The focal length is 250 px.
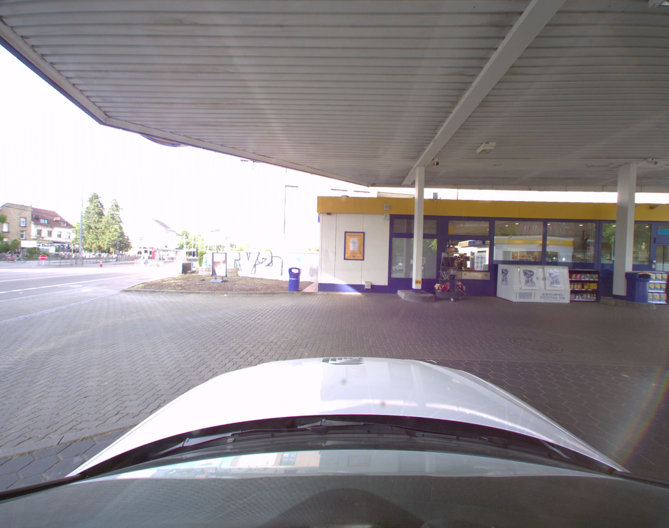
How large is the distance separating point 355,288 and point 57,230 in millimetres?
96830

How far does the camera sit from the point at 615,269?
843cm

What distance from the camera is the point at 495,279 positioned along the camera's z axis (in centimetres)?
920

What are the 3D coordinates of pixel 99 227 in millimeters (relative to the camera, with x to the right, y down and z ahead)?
(-60150, -8596, 62761)

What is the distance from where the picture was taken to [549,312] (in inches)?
269

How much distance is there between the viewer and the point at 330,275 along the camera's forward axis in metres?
9.39

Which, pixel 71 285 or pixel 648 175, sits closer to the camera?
pixel 648 175

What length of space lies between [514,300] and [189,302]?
10814mm

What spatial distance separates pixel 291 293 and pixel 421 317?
4.99 m

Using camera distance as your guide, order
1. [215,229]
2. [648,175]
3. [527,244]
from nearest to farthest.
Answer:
[648,175] → [527,244] → [215,229]

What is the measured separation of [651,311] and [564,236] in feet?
26.8

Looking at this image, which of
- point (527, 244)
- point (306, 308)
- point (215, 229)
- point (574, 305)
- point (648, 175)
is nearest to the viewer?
point (306, 308)

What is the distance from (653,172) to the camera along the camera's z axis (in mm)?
8852

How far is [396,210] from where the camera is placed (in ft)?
30.2

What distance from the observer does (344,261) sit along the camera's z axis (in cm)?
937

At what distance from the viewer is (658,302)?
27.8 ft

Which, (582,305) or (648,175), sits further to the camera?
(648,175)

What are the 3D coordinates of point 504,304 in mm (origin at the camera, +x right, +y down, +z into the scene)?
(5169, 1285, 7810)

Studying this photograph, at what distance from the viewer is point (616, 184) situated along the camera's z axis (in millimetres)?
8443

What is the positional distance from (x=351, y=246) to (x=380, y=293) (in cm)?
200

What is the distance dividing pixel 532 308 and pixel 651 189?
29.9 ft

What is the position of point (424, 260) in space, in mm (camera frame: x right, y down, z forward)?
(3200, -82, 9349)
